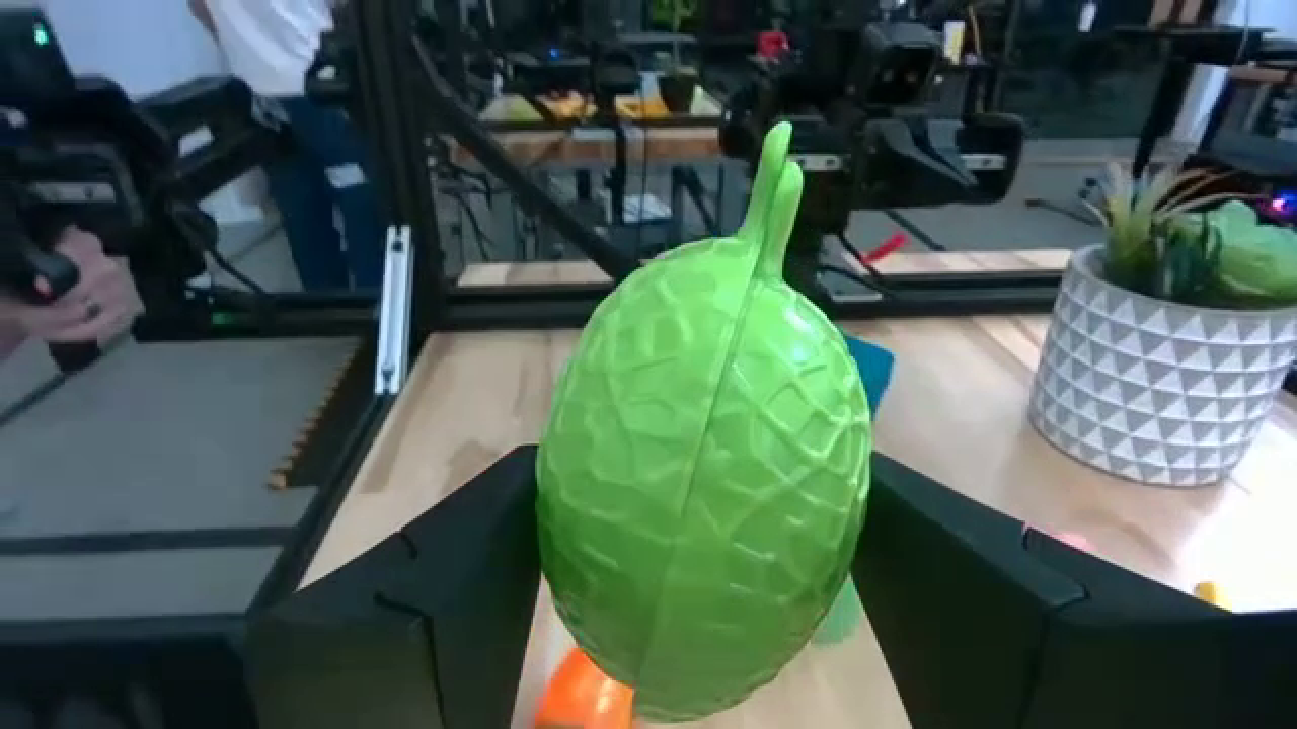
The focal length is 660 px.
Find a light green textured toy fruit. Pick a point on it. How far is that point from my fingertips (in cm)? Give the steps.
Where the fingertips would meet: pixel (708, 473), depth ~ 10.9 cm
Light green textured toy fruit: pixel (704, 462), depth ~ 7.8 cm
Ahead = object depth - fingertip depth = 7.8 - 10.9 = -3.1 cm
Right of the fingertips ~ -0.3 cm
Down from the fingertips ~ -0.6 cm
Straight-line distance = sqrt(ahead**2 + right**2 + down**2) = sqrt((-3.1)**2 + (-0.3)**2 + (-0.6)**2) = 3.2 cm
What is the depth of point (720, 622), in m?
0.083
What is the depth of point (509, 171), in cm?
56.5
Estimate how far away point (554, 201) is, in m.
0.582
